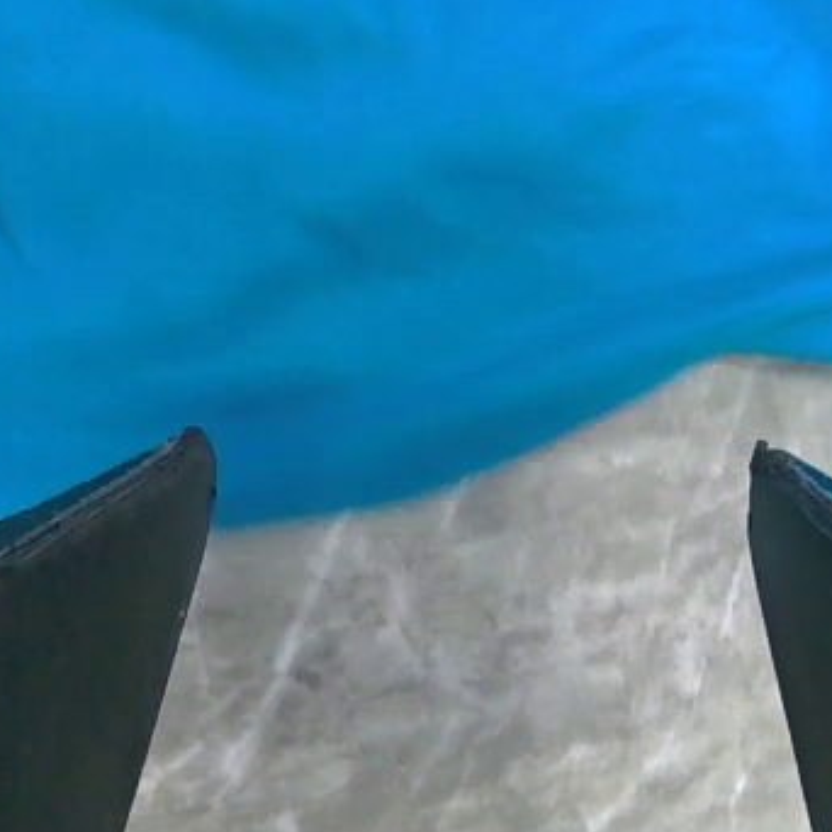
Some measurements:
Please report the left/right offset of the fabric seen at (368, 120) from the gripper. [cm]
left: 3.3 cm

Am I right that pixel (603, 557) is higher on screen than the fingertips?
no

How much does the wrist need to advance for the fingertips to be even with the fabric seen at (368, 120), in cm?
about 12.0 cm

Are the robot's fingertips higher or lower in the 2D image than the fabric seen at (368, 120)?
lower

